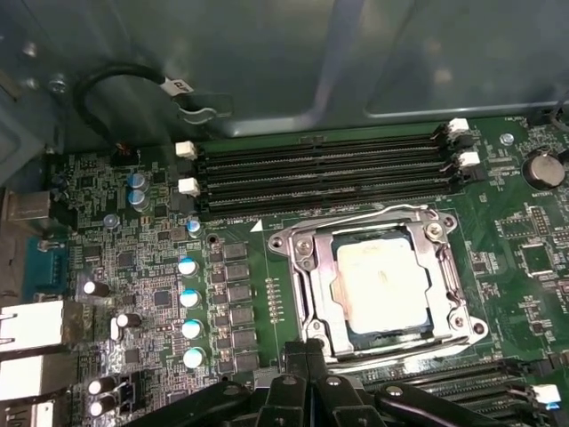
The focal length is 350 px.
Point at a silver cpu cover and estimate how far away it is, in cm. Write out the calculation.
Position in the image: (378, 293)
Edges: (296, 301), (457, 275)
Apparent span = sqrt((457 - 296)^2 + (301 - 275)^2) = 163 px
True span ≈ 8.3 cm
Depth = focal length * true span / apparent span = 350 * 8.3 / 163 = 17.8 cm
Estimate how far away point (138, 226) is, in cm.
17.8
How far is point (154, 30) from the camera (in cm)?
12.8
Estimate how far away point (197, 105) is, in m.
0.172
